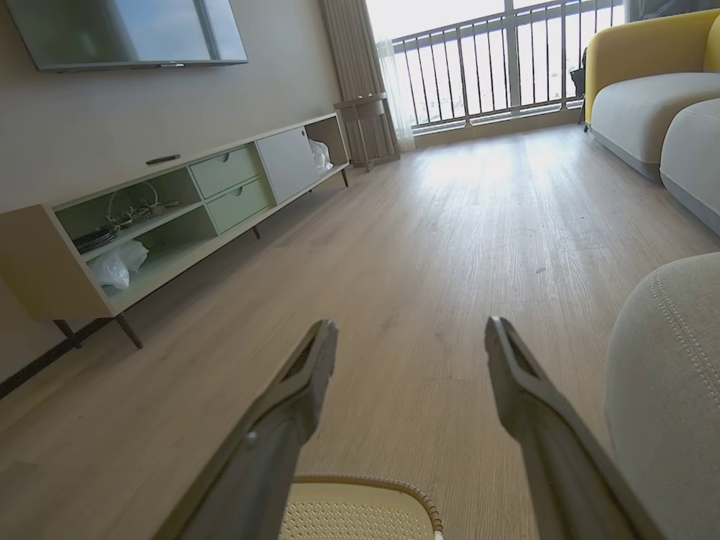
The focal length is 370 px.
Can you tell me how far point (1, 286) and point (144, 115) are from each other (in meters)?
0.87

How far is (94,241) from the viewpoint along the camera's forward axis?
1.26 metres

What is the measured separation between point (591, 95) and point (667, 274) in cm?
251.5

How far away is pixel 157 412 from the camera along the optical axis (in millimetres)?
997

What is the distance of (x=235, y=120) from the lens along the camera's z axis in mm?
2213

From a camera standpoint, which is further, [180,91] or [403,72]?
[403,72]

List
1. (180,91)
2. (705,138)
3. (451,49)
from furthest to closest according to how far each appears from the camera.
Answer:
(451,49), (180,91), (705,138)

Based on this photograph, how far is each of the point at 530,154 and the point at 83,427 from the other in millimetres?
2509

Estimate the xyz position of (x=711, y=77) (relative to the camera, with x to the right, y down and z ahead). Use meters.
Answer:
(1.472, -0.816, 1.356)

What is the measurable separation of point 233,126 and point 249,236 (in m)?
0.63

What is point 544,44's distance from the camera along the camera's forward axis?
2937 millimetres

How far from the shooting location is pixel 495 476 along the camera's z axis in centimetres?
57.5

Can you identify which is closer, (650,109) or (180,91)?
(650,109)

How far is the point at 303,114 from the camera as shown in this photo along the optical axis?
2859mm

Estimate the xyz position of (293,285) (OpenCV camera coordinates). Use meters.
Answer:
(-0.246, 0.061, 1.453)

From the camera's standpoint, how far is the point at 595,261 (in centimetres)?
104.2

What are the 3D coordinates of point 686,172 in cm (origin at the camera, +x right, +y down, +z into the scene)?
(102.2, -30.9, 103.7)

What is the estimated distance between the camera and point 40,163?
138.1cm

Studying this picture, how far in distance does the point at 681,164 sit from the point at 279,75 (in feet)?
7.94

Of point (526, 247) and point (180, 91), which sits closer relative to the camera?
point (526, 247)

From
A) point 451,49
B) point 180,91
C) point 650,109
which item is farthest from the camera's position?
point 451,49

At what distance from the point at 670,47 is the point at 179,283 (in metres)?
2.88

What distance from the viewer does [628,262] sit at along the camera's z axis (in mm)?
987
